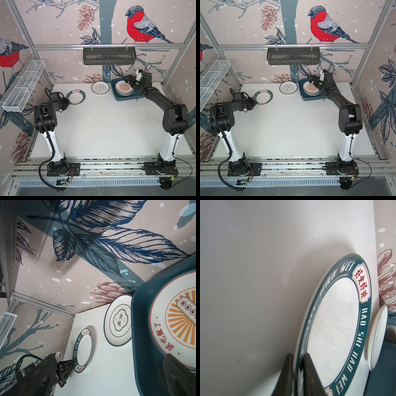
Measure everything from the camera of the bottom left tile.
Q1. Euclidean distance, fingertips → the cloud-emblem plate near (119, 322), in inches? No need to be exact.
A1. Approximately 13 in.

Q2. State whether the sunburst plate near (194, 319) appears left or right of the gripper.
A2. Right for the sunburst plate near (194, 319).

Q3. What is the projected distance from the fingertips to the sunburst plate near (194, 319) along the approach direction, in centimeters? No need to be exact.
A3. 10 cm more.

